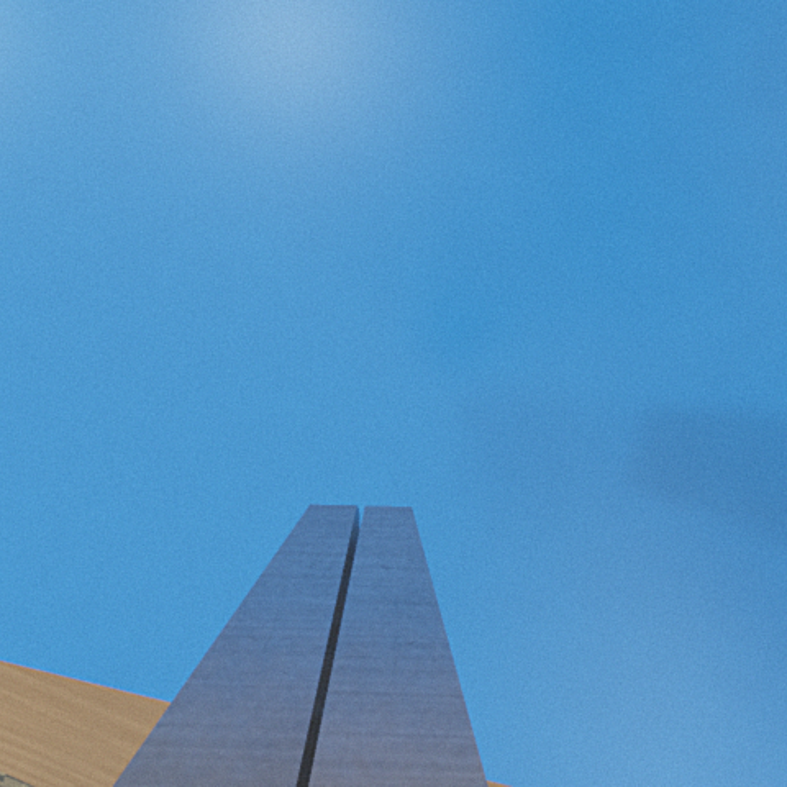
How should the TCP move, along its own three axes, to reach the box near 464,340? Use centimeters.
Right 1.3 cm; up 1.0 cm; forward 3.9 cm.
How should the TCP move, along its own three axes, to reach pixel 669,363?
A. left 4.5 cm; up 0.9 cm; forward 3.5 cm
B. right 4.5 cm; up 0.9 cm; forward 3.5 cm
B
How should the TCP move, along its own three axes, to reach pixel 402,130?
A. right 0.3 cm; down 4.3 cm; forward 4.3 cm
B. right 0.3 cm; up 4.3 cm; forward 4.3 cm
B
